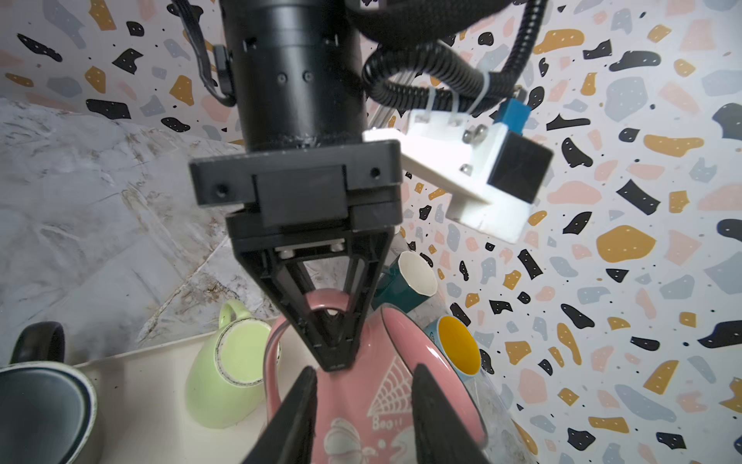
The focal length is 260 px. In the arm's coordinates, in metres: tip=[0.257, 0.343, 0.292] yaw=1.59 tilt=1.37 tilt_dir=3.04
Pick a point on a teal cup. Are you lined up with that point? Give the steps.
Teal cup: at (405, 281)
Spot straight below the gripper: below the picture
Error right in the picture ~ 0.173 m
Error up in the picture ~ 0.228 m
Picture right, in the arm's axes = (cos(yaw), sin(yaw)) = (cos(1.59), sin(1.59)) = (-0.019, 1.000)
Picture up, in the arm's axes = (-sin(yaw), cos(yaw)) = (-1.000, -0.019)
Move = error right * picture right + error up * picture up = 0.173 * (-0.019, 1.000) + 0.228 * (-1.000, -0.019) = (-0.231, 0.169) m
Goal = tip + move = (0.257, 0.343) + (-0.231, 0.169) = (0.026, 0.512) m
Length of the move = sqrt((-0.231)**2 + 0.169**2) = 0.286 m
Lined up (within 0.02 m)? 0.286 >= 0.02, so no
